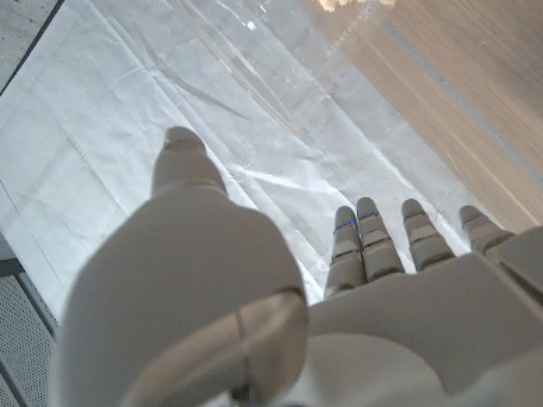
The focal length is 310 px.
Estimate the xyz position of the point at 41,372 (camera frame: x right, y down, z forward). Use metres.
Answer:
(-0.859, 0.597, 1.412)

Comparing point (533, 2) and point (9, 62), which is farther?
point (9, 62)

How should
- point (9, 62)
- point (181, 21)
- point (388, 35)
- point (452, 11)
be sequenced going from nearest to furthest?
point (452, 11) < point (388, 35) < point (181, 21) < point (9, 62)

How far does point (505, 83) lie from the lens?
18.8 centimetres

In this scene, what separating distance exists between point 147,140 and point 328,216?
17.27 inches

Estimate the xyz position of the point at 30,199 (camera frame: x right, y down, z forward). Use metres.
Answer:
(-0.572, -0.011, 0.891)

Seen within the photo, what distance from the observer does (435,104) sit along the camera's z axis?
33.9 centimetres

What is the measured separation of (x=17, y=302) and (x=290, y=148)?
58.95 inches

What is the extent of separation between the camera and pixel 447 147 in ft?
1.388

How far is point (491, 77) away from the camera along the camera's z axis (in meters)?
0.199

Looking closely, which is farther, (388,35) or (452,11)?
(388,35)

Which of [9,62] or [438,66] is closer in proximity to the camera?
[438,66]

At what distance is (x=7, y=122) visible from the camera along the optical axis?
36.64 inches

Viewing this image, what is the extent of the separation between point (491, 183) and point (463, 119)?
4.87 inches

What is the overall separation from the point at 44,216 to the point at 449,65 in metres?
0.939

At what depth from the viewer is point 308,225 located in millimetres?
605

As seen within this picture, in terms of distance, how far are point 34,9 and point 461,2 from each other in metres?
1.091

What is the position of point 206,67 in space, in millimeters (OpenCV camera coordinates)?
(-132, -268, 701)

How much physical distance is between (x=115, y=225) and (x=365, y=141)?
586mm

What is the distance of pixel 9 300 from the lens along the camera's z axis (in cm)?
154.1

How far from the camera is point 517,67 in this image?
0.168 metres

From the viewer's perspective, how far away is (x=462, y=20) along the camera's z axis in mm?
185

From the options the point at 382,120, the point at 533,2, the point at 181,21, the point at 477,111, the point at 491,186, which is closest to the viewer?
the point at 533,2
